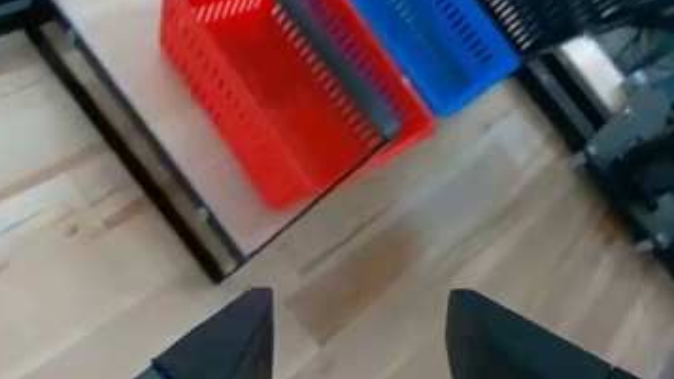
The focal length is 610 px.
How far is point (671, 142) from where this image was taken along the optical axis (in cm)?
59.2

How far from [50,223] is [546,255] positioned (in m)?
0.41

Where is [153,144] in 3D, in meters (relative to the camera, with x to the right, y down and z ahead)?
(-0.105, -0.026, 0.349)

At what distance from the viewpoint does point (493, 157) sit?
569 mm

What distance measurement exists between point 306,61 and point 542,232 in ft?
0.90

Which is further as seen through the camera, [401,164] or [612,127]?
[612,127]

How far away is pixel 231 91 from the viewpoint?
1.091 ft

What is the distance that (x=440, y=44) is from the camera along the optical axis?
48.8 centimetres

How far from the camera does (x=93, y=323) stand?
1.077ft

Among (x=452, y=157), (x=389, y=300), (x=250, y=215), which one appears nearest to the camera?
(x=250, y=215)

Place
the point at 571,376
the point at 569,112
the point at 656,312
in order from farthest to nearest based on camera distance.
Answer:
the point at 569,112 > the point at 656,312 > the point at 571,376

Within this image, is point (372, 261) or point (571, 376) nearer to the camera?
point (571, 376)

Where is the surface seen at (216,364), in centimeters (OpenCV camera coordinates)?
(-1.5, 2.1, 7.3)

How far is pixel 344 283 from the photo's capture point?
424mm

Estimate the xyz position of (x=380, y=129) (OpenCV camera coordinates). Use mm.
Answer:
(17, -23, 241)

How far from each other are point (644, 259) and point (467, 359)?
0.60m

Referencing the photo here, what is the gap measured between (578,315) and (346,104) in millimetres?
286

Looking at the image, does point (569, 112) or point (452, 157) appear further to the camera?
point (569, 112)

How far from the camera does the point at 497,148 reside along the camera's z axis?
0.58 m

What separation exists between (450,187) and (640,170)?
223mm

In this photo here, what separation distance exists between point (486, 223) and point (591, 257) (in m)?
0.13

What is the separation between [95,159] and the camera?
371 millimetres

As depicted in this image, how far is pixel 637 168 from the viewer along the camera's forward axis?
614 millimetres
